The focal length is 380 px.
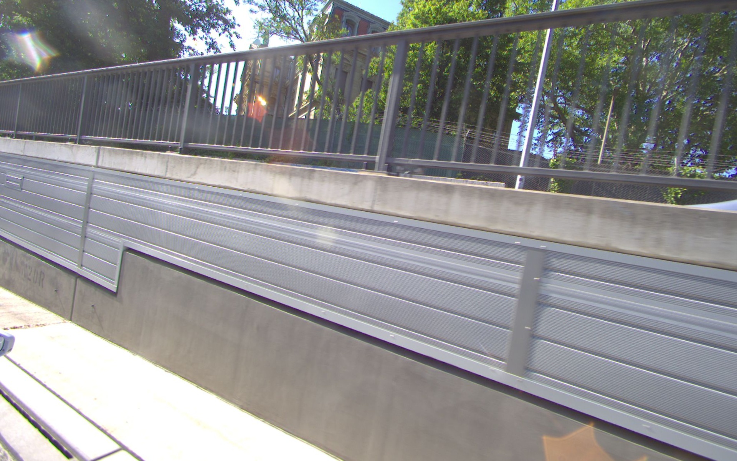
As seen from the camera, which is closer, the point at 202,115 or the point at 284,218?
the point at 284,218

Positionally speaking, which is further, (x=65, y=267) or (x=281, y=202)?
(x=65, y=267)

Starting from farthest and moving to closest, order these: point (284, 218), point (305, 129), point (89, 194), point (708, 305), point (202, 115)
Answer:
point (89, 194), point (202, 115), point (305, 129), point (284, 218), point (708, 305)

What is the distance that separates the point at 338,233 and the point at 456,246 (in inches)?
33.1

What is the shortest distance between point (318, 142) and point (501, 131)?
147 centimetres

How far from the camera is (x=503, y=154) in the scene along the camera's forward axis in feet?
7.10

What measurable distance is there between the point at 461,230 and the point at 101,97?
5.08 meters

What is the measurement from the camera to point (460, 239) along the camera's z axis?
7.20 feet

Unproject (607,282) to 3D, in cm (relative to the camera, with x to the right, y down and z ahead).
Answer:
(113, 19, 181)

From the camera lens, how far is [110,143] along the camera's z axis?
4.73 meters

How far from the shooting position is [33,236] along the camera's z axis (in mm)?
5272

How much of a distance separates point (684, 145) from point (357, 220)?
1.78 meters

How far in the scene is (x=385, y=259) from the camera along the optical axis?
2.41 metres

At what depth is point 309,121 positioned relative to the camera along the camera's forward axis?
10.1 ft

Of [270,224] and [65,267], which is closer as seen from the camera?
[270,224]

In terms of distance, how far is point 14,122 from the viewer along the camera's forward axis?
256 inches

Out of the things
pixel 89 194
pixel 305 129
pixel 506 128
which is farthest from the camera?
pixel 89 194

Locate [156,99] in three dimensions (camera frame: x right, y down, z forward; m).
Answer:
(-2.42, -1.54, 4.29)

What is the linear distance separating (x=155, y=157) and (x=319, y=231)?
2368 mm

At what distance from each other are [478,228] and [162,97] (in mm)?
3799

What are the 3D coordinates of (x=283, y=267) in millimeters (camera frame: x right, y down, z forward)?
(-652, 194, 2842)

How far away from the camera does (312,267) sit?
2694 mm

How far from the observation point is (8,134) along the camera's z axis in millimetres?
6678
